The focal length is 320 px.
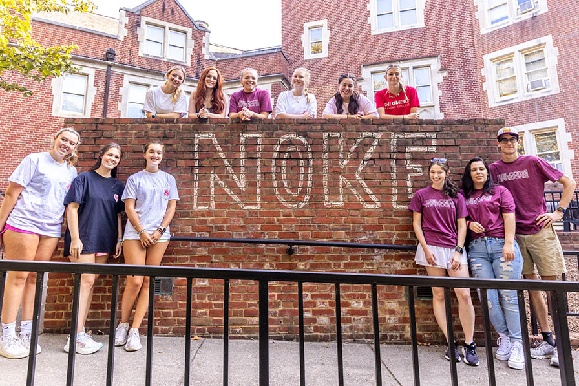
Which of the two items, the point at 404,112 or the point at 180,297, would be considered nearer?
the point at 180,297

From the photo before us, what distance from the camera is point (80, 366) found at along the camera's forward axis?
2752 millimetres

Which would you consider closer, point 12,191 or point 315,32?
point 12,191

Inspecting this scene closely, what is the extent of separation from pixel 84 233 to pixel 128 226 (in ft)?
1.29

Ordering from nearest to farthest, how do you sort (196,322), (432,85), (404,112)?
1. (196,322)
2. (404,112)
3. (432,85)

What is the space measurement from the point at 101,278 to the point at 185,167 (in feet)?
5.09

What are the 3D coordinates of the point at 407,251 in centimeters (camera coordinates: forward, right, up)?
(378, 138, -69)

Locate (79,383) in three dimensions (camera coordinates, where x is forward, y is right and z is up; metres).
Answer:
(2.49, -1.62, -1.46)

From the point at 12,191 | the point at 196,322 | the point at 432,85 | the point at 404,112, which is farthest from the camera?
the point at 432,85

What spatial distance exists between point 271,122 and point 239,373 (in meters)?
2.72

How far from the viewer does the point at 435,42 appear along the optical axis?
13.6 metres

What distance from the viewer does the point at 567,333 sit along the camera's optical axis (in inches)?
64.0

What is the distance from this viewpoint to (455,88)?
13.4 m

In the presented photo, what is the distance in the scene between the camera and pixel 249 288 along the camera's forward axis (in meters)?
3.69

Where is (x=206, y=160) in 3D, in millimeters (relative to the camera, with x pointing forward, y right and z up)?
(3908, -1004, 391)

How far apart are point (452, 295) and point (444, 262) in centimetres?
70

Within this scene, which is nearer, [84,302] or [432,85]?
[84,302]

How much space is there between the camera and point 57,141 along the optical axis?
10.6 ft

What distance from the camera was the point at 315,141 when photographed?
3.95m

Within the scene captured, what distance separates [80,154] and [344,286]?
3478 mm

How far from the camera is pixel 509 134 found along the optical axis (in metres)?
3.42

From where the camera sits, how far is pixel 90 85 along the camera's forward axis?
12.7m

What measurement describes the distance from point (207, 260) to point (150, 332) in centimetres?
207
